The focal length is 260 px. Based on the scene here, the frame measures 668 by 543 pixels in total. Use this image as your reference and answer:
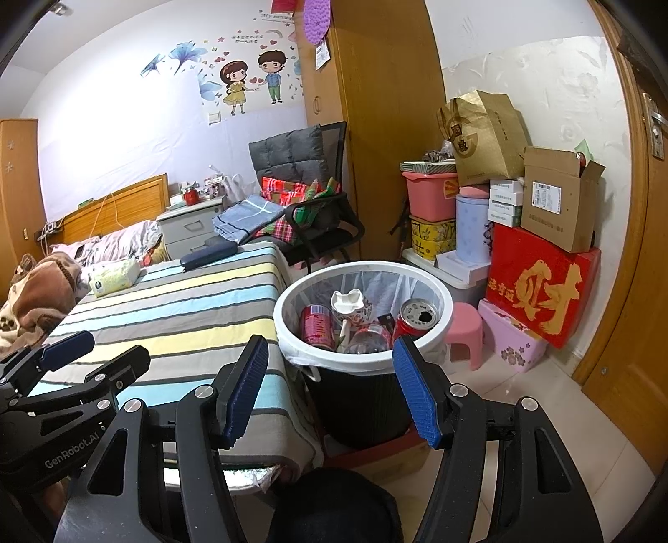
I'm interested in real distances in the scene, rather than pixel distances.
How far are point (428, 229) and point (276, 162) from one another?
0.689m

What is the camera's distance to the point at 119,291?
0.484 m

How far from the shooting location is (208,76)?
124.3 centimetres

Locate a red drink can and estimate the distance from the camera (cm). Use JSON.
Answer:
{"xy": [418, 319], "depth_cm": 27.3}

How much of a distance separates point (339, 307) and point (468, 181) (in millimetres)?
771

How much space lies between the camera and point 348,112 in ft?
2.926

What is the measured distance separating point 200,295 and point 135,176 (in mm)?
1676

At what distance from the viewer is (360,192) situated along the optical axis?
105.6 centimetres

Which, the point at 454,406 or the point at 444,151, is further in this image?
the point at 444,151

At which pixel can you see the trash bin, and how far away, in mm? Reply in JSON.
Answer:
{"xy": [362, 272], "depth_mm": 438}

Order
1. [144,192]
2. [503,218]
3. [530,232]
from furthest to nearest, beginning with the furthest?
[144,192] → [503,218] → [530,232]

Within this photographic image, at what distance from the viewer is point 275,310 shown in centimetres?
33.5

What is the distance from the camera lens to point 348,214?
971 millimetres

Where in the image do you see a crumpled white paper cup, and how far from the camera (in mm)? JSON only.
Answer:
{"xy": [348, 303], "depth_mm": 365}

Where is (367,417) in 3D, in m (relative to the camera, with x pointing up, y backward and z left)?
(-0.193, -0.313, -0.055)

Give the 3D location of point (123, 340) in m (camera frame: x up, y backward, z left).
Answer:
(-0.102, -0.303, 0.324)

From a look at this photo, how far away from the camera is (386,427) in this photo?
33.4 centimetres

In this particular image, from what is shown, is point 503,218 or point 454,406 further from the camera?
point 503,218

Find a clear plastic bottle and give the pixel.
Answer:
(369, 340)

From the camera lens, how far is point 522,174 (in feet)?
1.912

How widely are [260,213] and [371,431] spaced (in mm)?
917
